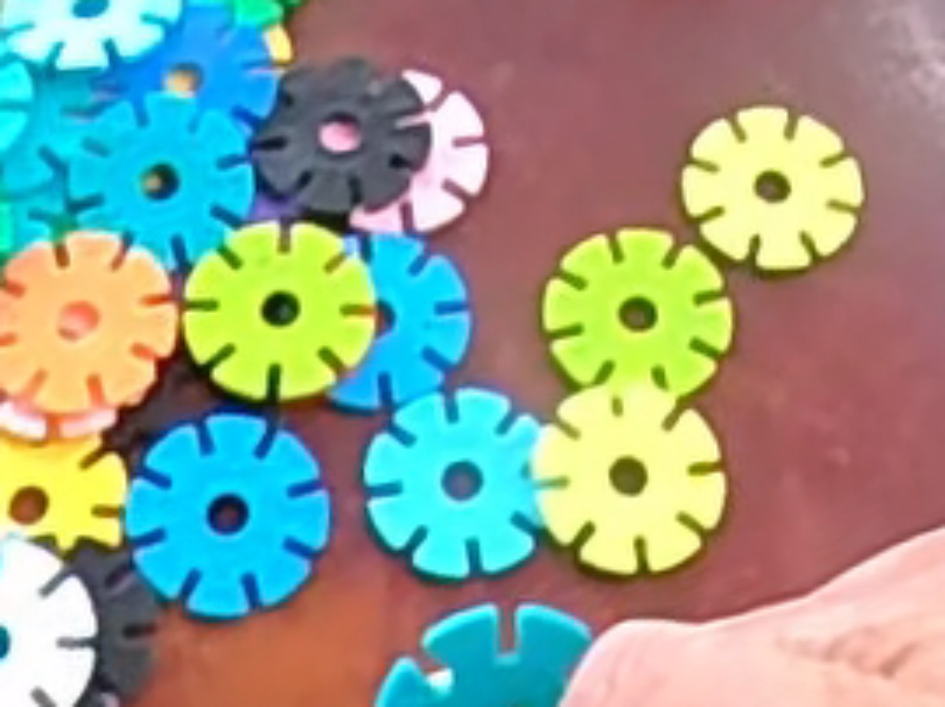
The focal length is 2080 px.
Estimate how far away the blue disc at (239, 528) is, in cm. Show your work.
Edges: (227, 411), (227, 620)
True size ≈ 3.4 cm
Size in pixels = 620 - 411 = 209 px
Distance from the camera = focal length · true size / size in pixels = 2080 · 3.4 / 209 = 33.8 cm
